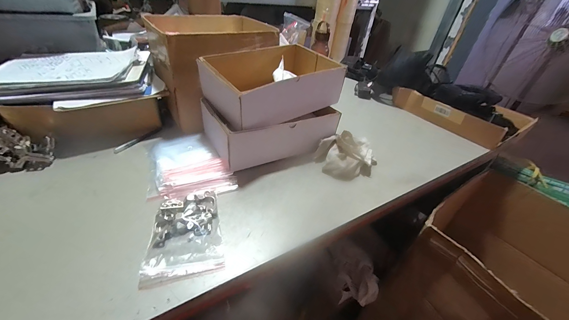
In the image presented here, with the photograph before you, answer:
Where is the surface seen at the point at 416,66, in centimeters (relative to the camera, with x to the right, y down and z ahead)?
(49.0, -34.8, 89.3)

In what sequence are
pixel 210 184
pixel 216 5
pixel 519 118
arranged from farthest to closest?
pixel 519 118 > pixel 216 5 > pixel 210 184

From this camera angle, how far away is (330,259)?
0.876 metres

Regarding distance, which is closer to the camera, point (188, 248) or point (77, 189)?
point (188, 248)

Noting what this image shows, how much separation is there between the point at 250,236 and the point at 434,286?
0.531m

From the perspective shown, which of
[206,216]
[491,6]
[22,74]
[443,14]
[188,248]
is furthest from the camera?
[443,14]

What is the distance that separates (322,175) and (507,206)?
2.393 feet

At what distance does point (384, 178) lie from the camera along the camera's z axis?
58.7 centimetres

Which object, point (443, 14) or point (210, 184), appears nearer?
point (210, 184)

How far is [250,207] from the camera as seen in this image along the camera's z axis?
1.553 ft

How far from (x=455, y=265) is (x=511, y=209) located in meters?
0.460

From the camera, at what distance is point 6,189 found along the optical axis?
17.39 inches

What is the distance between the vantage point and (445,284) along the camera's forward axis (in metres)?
0.598

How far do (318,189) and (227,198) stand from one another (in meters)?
0.198

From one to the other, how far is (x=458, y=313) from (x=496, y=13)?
6.582 feet

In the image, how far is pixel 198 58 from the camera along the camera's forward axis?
54.7 cm

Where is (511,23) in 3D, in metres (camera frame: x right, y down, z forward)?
(1.629, -0.979, 1.721)

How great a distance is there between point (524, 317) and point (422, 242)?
8.16 inches

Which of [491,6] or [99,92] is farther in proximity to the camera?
[491,6]

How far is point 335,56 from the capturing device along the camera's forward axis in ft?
4.246

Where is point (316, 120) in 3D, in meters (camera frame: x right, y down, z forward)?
(0.078, -0.094, 0.579)

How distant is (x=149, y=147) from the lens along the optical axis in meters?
0.575

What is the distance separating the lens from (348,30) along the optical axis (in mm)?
1224
